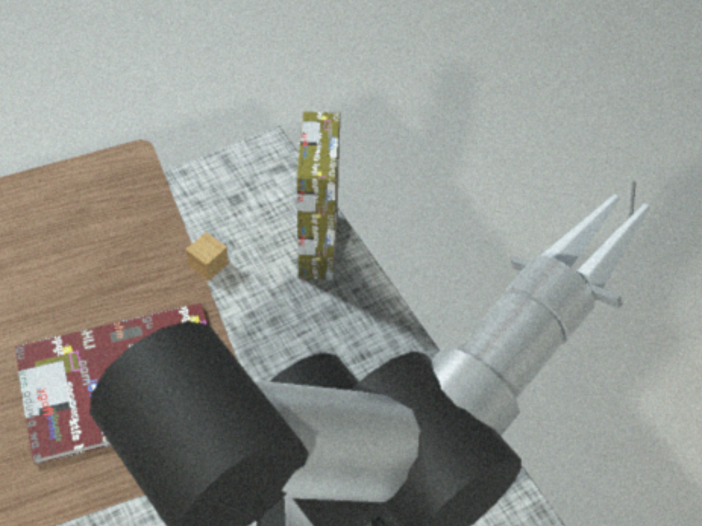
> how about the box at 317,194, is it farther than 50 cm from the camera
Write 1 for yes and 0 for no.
1
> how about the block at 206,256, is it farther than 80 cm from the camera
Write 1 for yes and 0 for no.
1
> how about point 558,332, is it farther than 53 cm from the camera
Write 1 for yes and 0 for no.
1
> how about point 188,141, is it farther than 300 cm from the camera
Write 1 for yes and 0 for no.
0
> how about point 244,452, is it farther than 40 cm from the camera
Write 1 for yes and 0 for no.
1
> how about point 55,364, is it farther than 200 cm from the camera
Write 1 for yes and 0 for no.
0
